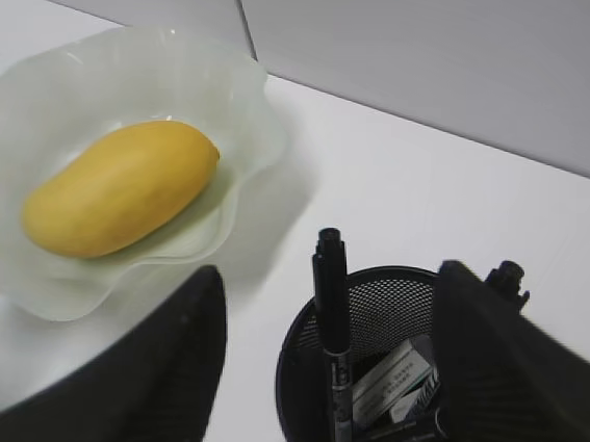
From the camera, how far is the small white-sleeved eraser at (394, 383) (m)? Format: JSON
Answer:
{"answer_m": 0.214}
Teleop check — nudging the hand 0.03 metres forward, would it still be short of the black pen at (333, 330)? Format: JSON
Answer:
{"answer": false}
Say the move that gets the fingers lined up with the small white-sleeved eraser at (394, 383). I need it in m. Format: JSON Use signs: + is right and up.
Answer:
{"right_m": 0.028, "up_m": -0.086}
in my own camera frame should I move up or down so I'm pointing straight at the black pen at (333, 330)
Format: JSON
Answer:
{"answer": "down"}
